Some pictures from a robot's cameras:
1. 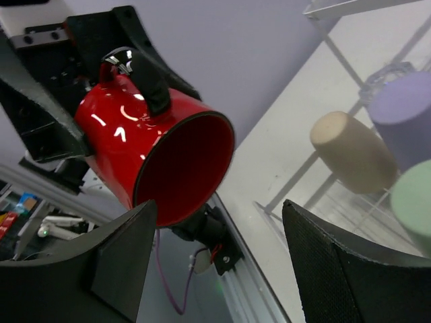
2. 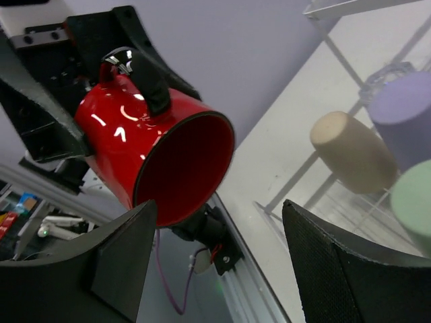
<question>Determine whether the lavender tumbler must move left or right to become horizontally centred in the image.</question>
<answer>left</answer>
